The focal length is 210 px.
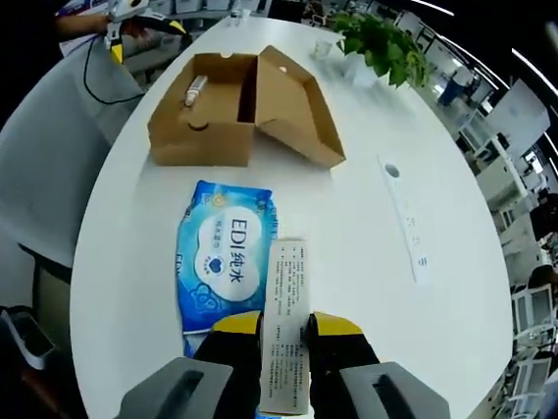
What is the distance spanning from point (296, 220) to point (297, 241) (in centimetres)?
16.6

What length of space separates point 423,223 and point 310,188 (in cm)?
26.4

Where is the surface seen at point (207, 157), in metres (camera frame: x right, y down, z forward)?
(-0.110, -0.080, 0.300)

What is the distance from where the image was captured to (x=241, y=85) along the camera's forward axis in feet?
1.479

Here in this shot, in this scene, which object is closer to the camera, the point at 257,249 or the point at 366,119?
the point at 257,249

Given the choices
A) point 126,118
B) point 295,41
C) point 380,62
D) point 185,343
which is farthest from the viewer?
point 295,41

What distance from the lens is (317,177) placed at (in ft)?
1.160

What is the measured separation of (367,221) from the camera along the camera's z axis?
0.332 m

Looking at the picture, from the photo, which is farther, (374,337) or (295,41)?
(295,41)

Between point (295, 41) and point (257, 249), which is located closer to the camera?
point (257, 249)

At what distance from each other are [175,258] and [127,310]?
10.1 cm

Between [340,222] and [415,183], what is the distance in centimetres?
26.7

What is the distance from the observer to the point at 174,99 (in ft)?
1.011

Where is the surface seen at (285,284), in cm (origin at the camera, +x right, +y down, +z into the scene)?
(0.4, 4.5, 11.9)

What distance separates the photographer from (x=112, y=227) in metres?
0.235

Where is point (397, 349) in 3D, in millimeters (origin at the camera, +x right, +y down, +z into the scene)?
(185, 220, 231)

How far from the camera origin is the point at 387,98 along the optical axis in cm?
64.7

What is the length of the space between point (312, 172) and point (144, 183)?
0.930ft

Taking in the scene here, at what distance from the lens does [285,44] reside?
72.6 cm

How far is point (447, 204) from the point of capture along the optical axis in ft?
1.397

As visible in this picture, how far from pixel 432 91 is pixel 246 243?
17.767ft

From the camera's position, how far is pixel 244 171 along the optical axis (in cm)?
32.8

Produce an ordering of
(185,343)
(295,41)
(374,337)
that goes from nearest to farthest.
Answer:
1. (185,343)
2. (374,337)
3. (295,41)
